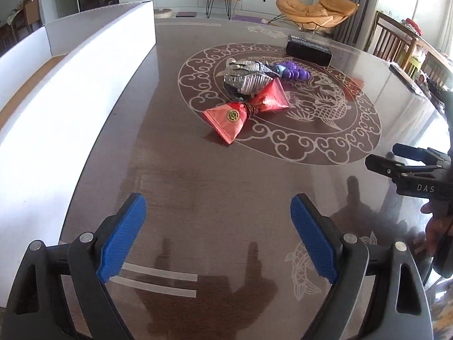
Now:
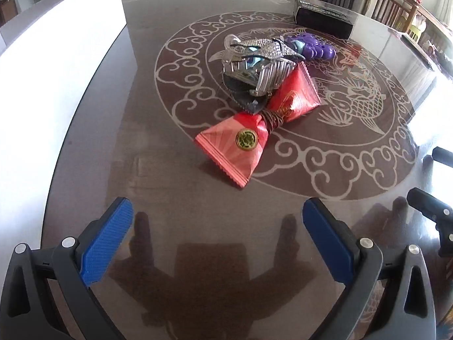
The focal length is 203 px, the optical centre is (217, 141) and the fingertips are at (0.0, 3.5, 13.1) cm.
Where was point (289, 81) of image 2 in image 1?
[265, 89]
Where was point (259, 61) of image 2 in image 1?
[246, 75]
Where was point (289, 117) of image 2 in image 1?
[262, 108]
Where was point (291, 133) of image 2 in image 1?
[265, 121]
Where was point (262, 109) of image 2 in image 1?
[244, 102]
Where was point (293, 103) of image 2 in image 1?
[265, 100]
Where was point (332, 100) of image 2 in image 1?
[300, 105]
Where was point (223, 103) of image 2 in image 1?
[222, 101]
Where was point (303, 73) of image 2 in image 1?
[277, 85]
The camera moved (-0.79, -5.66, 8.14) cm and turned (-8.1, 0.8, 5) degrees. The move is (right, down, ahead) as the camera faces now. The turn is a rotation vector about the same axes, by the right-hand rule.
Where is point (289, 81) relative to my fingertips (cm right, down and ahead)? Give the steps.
Match in image 1: (265, 89)
Lens distortion: too large to triangulate
Depth ≈ 14.7 cm
Right of the camera ≈ 5.7 cm
Down from the camera ≈ -4.7 cm
From the fingertips = (right, down, depth) − fingertips = (5.7, -4.7, 14.7) − (0.0, 3.5, 13.1) = (5.7, -8.2, 1.6) cm
Between the fingers? no
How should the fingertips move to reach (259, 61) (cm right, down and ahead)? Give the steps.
Match in image 1: (246, 75)
Lens distortion: small
Corrected for the turn = (246, 75) rotated by (8.1, -0.8, -5) degrees = (237, 39)
Parallax in x = 237 − 259 = -22 px
Pixels from centre = 237 − 217 = 20 px
Depth = (focal length × move right − pixels from centre × move ahead) ÷ parallax = (203 × (-0.79) − 20 × 8.14) ÷ (-22) = (-160.37 − 162.8) ÷ (-22) = -323.17 ÷ (-22) = 14.7 cm
Right of the camera ≈ 3.3 cm
Down from the camera ≈ -6.2 cm
From the fingertips = (right, down, depth) − fingertips = (3.3, -6.2, 14.7) − (0.0, 3.5, 13.1) = (3.3, -9.7, 1.6) cm
Between the fingers? no
